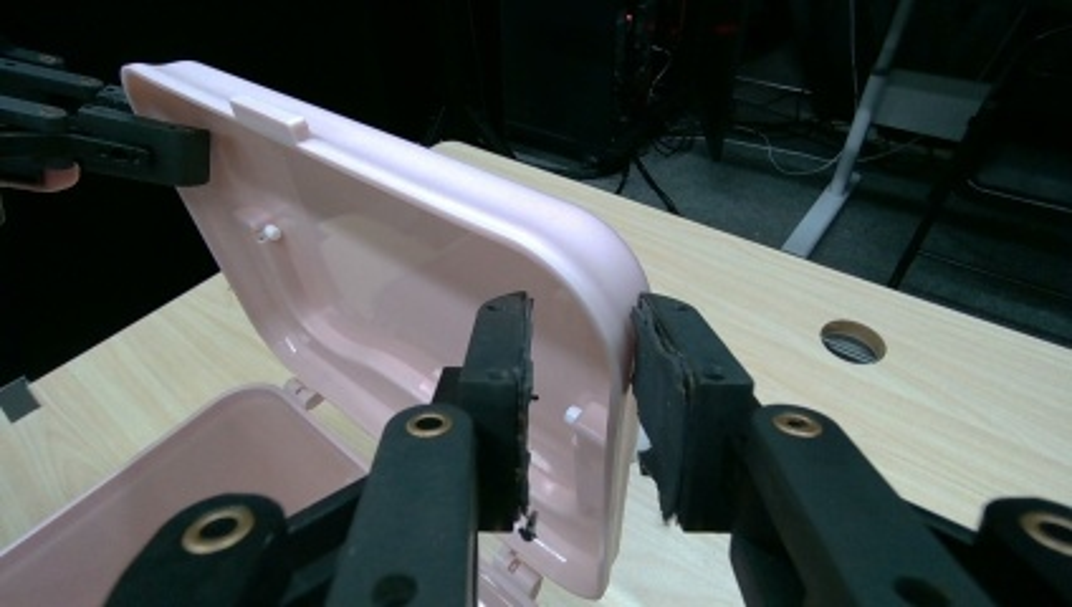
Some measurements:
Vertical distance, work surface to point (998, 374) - 0.0 centimetres
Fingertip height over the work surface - 26.7 centimetres
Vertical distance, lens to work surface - 35.0 centimetres
